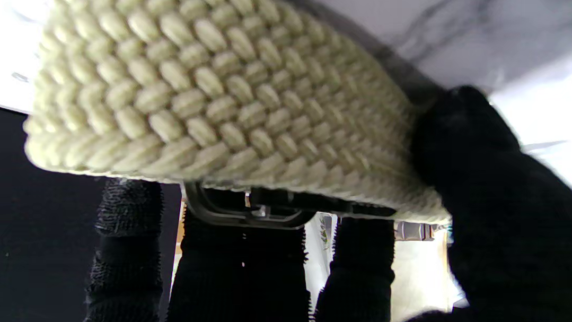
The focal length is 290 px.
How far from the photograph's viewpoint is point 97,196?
6.19 inches

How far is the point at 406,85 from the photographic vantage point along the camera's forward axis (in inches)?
3.40

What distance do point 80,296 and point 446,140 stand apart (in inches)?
7.32

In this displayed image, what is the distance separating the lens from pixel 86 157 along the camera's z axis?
0.152ft

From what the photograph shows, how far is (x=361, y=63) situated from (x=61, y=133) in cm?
6.1

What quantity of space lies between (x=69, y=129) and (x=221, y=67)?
0.093 ft

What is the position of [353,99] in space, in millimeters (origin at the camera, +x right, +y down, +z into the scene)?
(14, -13, 64)

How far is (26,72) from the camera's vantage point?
0.086 m

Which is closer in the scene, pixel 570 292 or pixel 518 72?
pixel 570 292

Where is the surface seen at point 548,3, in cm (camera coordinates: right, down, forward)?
(4.5, -2.7, 5.3)

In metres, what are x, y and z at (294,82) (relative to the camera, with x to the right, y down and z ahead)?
(0.001, -0.015, 0.055)

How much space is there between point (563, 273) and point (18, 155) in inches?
7.46

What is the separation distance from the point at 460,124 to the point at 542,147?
103 mm

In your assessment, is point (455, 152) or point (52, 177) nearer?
point (455, 152)

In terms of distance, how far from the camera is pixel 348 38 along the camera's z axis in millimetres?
63

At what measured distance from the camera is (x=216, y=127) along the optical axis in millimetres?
50

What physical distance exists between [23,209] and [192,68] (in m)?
0.142

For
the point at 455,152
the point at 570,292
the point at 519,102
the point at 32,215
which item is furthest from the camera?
the point at 32,215

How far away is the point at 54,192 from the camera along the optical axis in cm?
13.9

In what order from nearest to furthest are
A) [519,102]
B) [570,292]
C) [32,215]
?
[570,292]
[519,102]
[32,215]

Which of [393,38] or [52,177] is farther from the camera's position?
[52,177]

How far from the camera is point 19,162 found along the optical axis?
0.127 metres

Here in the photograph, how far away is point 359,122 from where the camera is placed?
0.065m
